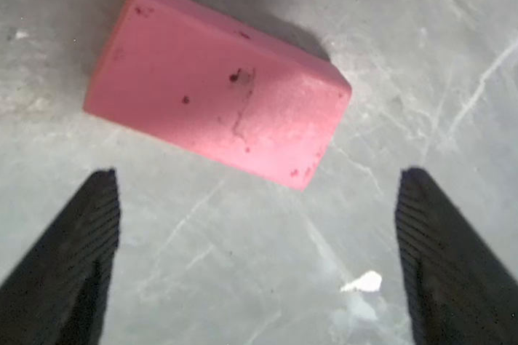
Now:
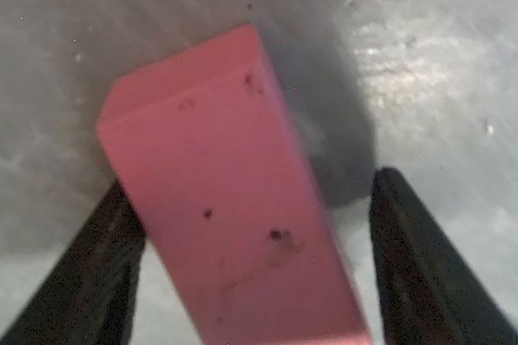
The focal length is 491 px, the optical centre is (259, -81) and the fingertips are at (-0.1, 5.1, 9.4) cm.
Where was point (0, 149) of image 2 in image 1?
out of view
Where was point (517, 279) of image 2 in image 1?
[431, 89]
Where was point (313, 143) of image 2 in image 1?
out of view
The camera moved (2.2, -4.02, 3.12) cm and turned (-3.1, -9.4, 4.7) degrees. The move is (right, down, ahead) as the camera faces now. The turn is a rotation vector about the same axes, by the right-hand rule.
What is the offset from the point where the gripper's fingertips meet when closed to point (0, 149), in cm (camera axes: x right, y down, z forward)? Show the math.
In image 1: out of view, so can't triangulate
Depth by eye ≈ 9.3 cm
Right of the camera ≈ -4.9 cm
Down from the camera ≈ 4.1 cm
Offset = (right, down, depth) - fingertips = (-4.9, 4.1, 9.3) - (-0.1, 5.1, 9.4) = (-4.8, -1.0, -0.1) cm
If I closed now, would that point be between the fingertips? maybe
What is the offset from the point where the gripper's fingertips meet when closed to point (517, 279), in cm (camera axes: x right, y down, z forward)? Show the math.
In image 1: (431, 89)
Lens distortion: small
Corrected for the turn = (431, 89) rotated by (3.1, 9.4, -4.7) degrees = (537, 53)
Disparity in y = 53 - 279 = -226 px
Pixels from centre = 53 - (-81) = 134 px
Depth = (focal length · move down - pixels from centre · move ahead) / disparity = (491 · (-4.02) - 134 · 3.12) / (-226) = (-1973.82 - 418.08) / (-226) = -2391.9 / (-226) = 10.6 cm
Right of the camera ≈ 5.6 cm
Down from the camera ≈ 7.3 cm
Offset = (right, down, depth) - fingertips = (5.6, 7.3, 10.6) - (-0.1, 5.1, 9.4) = (5.7, 2.2, 1.2) cm
If I closed now, would that point be between the fingertips? no
